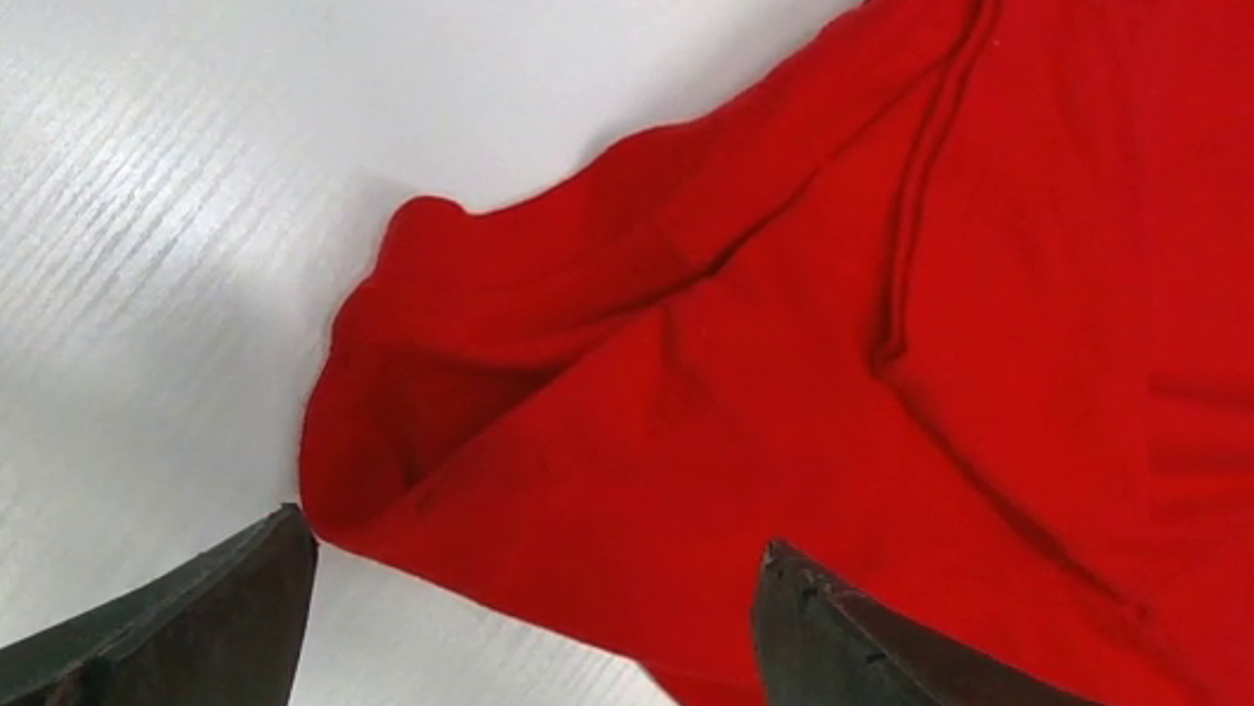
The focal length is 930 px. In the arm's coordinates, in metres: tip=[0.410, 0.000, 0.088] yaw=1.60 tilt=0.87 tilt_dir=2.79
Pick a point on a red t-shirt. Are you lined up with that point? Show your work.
Red t-shirt: pixel (936, 317)
Where the gripper would land if lowered straight down: (417, 513)
Offset right in the image ≈ 0.145 m
Offset up in the image ≈ 0.045 m
Image right, in the arm's axes = (cos(yaw), sin(yaw)) = (cos(1.60), sin(1.60)) = (-0.029, 1.000)
Image up, in the arm's axes = (-sin(yaw), cos(yaw)) = (-1.000, -0.029)
Move = offset right × image right + offset up × image up = 0.145 × (-0.029, 1.000) + 0.045 × (-1.000, -0.029) = (-0.049, 0.144) m
New position = tip + move = (0.410, 0.000) + (-0.049, 0.144) = (0.361, 0.144) m
Distance to move = √((-0.049)² + 0.144²) = 0.152 m
Lined up (within 0.02 m)? 0.152 ≥ 0.02, so no
